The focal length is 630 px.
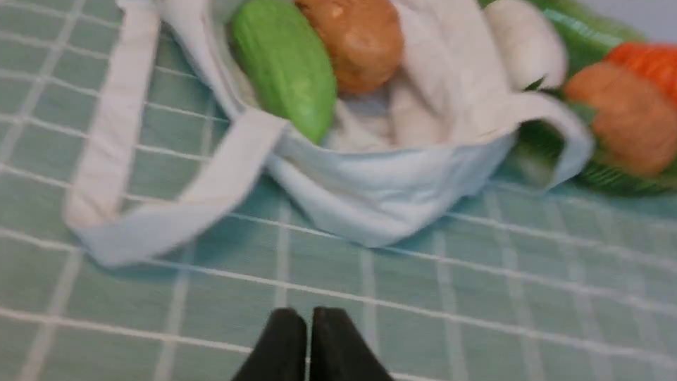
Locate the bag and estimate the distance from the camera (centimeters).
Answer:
(380, 181), 31.8 centimeters

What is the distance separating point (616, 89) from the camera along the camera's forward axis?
1.523 ft

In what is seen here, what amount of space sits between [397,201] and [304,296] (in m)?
0.069

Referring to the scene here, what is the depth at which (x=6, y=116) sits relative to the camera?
12.15 inches

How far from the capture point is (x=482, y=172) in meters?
0.376

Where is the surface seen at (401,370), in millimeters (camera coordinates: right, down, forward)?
(29, 84, 299)

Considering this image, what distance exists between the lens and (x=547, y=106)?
38.4 centimetres

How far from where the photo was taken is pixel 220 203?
0.268m

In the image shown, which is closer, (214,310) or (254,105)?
(214,310)

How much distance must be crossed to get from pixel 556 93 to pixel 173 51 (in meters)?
0.272

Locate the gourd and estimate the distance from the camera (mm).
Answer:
(284, 65), 350 mm

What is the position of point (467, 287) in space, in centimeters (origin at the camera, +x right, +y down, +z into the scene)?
(7.1, 5.4, 35.5)

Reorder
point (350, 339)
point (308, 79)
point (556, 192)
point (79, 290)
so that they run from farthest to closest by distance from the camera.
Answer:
point (556, 192), point (308, 79), point (79, 290), point (350, 339)

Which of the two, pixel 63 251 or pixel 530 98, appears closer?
pixel 63 251

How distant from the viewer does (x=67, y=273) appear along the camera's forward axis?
26.0 centimetres

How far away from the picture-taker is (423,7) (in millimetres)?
433

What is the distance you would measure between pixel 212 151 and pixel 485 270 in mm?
169

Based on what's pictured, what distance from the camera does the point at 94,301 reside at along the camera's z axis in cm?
25.7

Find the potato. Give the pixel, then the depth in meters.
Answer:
[353, 26], 0.382 meters

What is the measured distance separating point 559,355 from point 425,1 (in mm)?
238
